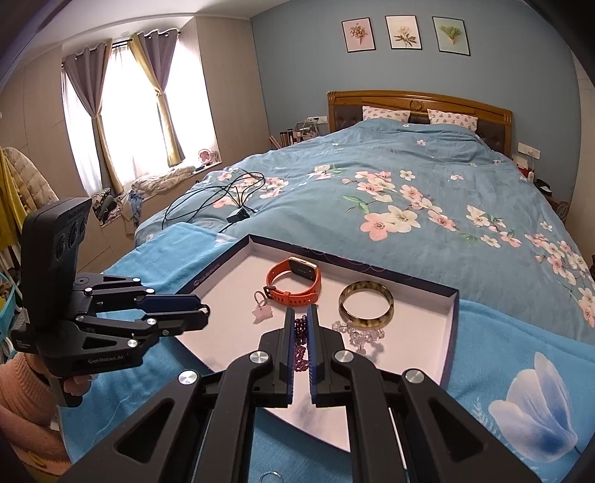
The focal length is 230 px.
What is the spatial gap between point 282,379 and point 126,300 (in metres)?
0.174

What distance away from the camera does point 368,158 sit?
0.835m

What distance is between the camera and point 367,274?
0.259 m

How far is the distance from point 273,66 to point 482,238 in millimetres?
2822

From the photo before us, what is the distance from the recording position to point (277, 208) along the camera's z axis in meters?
0.583

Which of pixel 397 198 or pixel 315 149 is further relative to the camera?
pixel 315 149

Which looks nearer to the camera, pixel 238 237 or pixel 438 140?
pixel 238 237

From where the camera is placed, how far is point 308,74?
6.167 ft

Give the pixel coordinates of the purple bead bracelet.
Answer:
[301, 347]

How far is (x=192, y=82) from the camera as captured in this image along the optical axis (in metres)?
1.760

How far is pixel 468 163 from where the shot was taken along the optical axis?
39.52 inches

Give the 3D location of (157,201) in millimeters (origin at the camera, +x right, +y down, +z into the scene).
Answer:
(-1329, -528, 1818)

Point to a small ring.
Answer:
(270, 477)

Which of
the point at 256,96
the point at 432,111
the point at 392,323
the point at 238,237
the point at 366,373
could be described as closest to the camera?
the point at 366,373

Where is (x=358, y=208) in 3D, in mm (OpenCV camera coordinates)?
(139, -114, 512)

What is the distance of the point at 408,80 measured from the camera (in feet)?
4.593

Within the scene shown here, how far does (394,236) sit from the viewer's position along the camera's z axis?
439 mm

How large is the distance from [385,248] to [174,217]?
30.86 inches

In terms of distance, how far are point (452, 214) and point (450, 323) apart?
20.12 inches
